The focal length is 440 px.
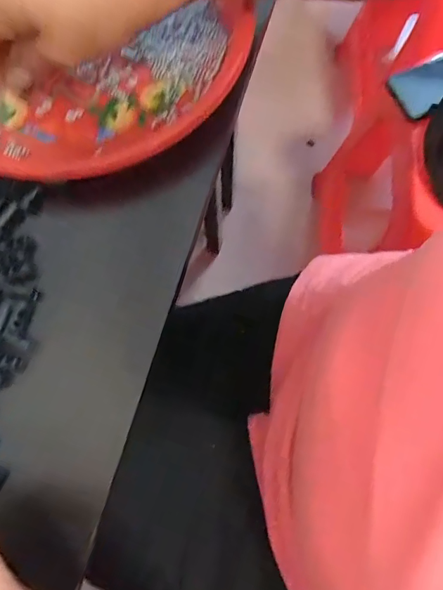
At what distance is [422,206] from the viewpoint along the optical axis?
2.009 ft

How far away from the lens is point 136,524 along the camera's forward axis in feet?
1.204

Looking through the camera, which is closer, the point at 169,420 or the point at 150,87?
the point at 150,87

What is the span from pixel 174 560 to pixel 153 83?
37.1 centimetres

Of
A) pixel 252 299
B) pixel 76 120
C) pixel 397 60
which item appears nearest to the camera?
pixel 76 120

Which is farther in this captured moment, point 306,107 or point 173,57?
point 306,107

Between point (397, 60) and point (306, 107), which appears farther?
point (306, 107)

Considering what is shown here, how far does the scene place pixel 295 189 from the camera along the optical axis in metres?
1.210

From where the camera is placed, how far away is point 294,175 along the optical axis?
1.193m

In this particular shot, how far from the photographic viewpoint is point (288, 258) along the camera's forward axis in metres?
1.278

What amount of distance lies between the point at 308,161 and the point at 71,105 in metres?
0.997

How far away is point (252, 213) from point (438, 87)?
2.110 feet

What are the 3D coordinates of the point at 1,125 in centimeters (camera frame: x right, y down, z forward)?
(-15.0, -11.7, 28.9)

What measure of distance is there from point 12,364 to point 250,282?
1.040 meters

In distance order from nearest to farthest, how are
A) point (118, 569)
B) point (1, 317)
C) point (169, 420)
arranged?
point (1, 317), point (118, 569), point (169, 420)

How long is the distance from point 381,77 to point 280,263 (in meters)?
0.536

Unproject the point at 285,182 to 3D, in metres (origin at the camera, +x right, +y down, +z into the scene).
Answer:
(0.177, -0.313, 1.191)

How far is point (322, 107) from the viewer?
1.127 meters

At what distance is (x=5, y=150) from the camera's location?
0.923ft

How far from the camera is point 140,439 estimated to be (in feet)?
1.279

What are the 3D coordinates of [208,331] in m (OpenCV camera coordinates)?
(-0.014, 0.037, 0.457)

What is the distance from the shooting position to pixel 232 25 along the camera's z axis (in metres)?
0.287

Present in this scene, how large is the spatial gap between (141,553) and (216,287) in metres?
0.904
